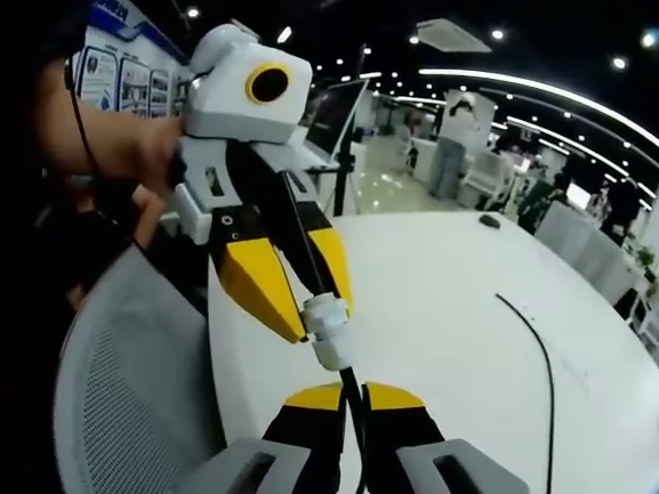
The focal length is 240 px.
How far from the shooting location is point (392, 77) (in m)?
4.634

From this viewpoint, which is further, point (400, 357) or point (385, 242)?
point (385, 242)

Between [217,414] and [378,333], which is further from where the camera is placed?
[378,333]

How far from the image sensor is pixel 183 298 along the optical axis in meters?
0.315

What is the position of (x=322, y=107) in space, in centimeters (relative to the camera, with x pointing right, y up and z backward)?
(-2.9, 46.7, -71.3)

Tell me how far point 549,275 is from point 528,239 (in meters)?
0.287

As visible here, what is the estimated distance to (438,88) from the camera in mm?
4508

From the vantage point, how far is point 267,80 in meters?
0.118

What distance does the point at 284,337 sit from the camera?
3.83 inches

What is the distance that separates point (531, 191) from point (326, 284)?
2861 mm

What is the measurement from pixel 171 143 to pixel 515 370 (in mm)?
516

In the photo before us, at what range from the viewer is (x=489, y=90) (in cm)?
382.8

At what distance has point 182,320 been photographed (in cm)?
29.2

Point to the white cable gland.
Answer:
(327, 323)

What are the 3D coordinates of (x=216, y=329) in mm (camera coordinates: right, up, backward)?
(-172, -119, -320)

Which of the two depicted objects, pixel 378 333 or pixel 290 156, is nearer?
pixel 290 156

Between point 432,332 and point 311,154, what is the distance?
1.885 feet

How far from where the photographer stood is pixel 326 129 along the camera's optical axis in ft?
2.130
